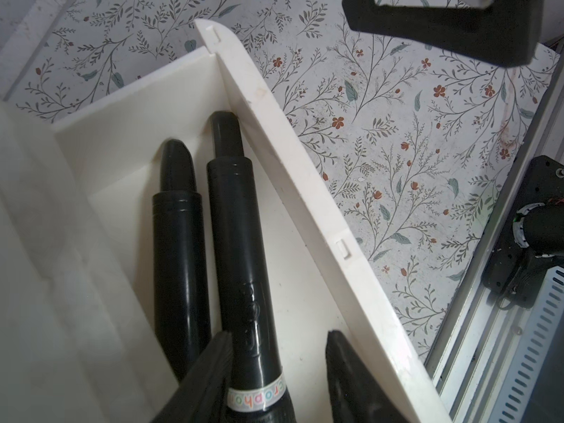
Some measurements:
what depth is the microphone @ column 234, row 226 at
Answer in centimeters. About 15.3 centimeters
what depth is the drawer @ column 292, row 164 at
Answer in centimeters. About 13.1 centimeters
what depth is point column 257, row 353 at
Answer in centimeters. About 13.7 centimeters
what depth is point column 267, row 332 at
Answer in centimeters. About 14.4 centimeters
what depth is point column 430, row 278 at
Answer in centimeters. About 32.6 centimeters
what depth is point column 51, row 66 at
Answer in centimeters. About 35.6 centimeters
